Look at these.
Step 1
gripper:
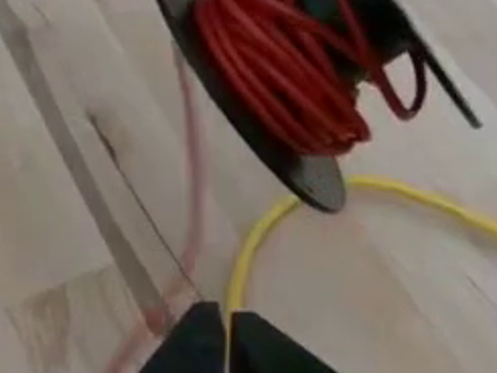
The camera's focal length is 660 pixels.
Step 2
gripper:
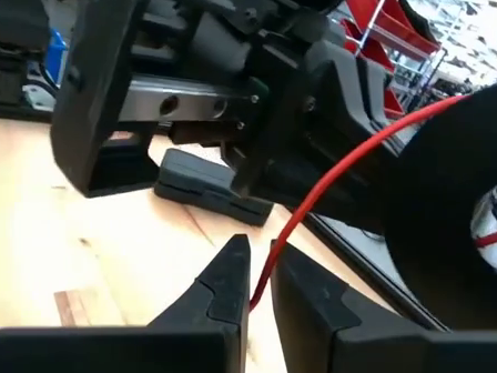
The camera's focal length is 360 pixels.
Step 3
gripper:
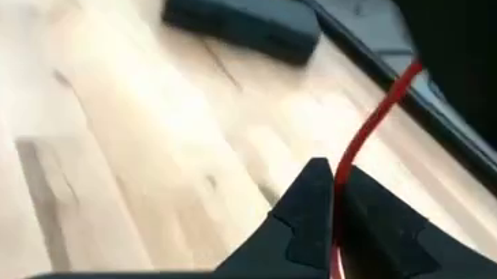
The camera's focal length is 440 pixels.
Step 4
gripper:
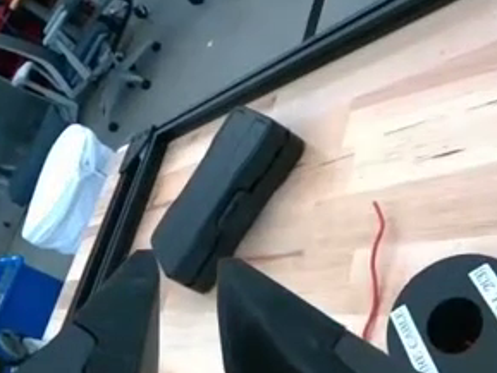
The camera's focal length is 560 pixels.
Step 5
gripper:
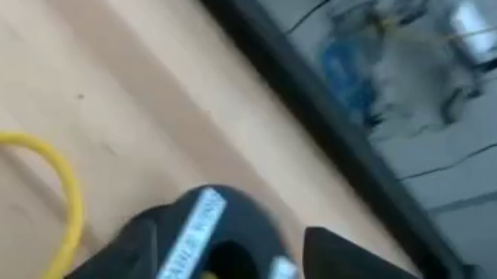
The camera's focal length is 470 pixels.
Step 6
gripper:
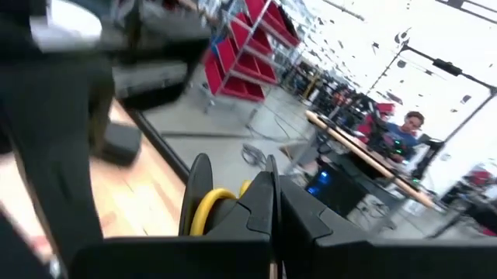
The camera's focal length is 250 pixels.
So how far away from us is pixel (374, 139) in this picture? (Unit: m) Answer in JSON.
{"result_m": 2.619}

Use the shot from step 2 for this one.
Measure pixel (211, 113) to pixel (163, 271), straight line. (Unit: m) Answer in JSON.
{"result_m": 0.266}

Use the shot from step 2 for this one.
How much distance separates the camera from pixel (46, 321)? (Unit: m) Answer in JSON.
{"result_m": 0.251}

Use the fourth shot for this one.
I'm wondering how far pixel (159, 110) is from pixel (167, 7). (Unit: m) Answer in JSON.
{"result_m": 1.176}

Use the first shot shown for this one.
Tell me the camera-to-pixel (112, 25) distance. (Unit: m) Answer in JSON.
{"result_m": 0.282}

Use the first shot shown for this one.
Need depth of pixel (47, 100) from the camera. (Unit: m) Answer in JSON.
{"result_m": 0.254}

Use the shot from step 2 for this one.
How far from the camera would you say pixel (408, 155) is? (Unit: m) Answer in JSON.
{"result_m": 0.098}

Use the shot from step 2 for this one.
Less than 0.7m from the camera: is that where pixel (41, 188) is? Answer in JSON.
{"result": true}

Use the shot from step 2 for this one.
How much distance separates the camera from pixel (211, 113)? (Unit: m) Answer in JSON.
{"result_m": 0.110}

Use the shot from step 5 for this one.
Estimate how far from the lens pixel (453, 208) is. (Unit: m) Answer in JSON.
{"result_m": 1.673}

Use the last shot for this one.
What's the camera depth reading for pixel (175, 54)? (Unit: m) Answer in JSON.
{"result_m": 0.123}

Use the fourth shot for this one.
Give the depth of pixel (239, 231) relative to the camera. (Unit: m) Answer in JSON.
{"result_m": 0.473}

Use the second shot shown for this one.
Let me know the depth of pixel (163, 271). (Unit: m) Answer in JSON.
{"result_m": 0.344}

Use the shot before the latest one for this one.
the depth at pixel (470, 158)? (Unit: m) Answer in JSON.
{"result_m": 2.411}

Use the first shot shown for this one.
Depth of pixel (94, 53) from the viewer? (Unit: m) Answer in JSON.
{"result_m": 0.272}

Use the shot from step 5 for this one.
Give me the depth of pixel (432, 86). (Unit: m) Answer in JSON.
{"result_m": 2.421}

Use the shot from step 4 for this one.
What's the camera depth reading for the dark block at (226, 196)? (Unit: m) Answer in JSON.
{"result_m": 0.463}

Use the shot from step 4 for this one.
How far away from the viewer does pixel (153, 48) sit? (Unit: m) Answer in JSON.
{"result_m": 3.745}

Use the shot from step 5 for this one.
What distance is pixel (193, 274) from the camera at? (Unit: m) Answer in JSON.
{"result_m": 0.148}

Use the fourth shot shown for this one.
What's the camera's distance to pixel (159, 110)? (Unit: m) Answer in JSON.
{"result_m": 3.115}

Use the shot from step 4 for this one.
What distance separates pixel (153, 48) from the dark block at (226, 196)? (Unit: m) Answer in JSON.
{"result_m": 3.475}

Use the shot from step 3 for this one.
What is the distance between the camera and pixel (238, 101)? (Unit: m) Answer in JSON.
{"result_m": 0.376}

